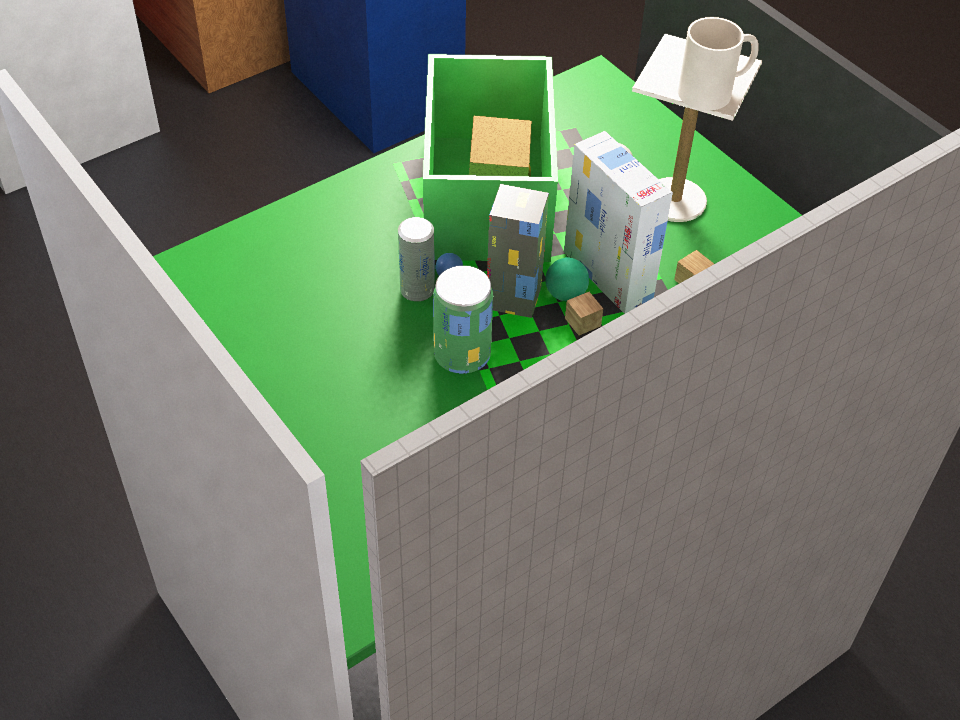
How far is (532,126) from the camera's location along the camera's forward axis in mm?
2238

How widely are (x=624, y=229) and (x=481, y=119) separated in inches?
13.45

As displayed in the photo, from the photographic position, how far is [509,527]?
4.344 ft

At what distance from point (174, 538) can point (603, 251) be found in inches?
33.69

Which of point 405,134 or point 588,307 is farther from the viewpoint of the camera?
point 405,134

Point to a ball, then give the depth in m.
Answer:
(567, 279), 1.971 m

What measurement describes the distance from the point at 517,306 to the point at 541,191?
0.176m

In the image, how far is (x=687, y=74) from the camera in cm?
189.3

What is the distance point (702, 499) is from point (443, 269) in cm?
61.0

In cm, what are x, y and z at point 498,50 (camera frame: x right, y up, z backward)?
(5.5, 92.0, -390.5)

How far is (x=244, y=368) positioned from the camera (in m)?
1.920

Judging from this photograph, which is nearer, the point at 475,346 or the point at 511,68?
the point at 475,346

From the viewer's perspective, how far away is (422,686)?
4.761 ft

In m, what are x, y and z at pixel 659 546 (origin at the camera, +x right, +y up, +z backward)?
(0.221, -0.230, -1.618)

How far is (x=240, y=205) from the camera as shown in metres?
3.451

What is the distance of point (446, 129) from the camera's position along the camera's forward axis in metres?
2.244

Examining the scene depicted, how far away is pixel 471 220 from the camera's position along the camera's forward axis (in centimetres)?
200.6

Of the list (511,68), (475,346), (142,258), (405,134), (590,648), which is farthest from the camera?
(405,134)
